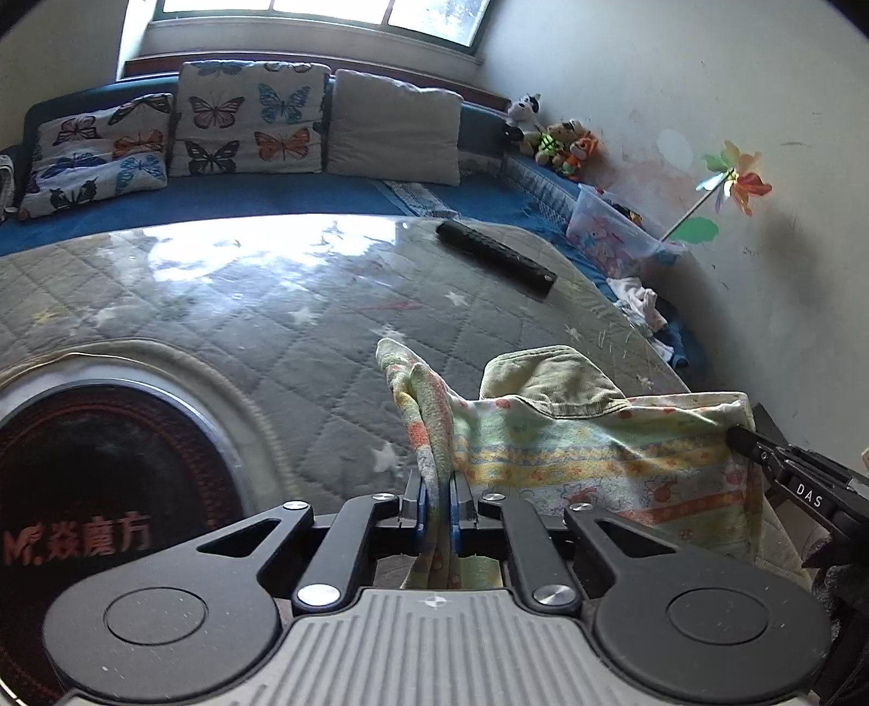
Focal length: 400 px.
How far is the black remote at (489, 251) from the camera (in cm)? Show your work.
True size ≈ 16.1 cm
Endpoints: (439, 224), (552, 286)
Size in the image = √((552 − 439)² + (286 − 224)²) = 129 px
Distance = focal length × true size ÷ size in the image = 400 × 16.1 ÷ 129 = 49.9 cm
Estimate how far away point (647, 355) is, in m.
0.456
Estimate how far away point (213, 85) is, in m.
1.012
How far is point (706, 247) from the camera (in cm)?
124.2
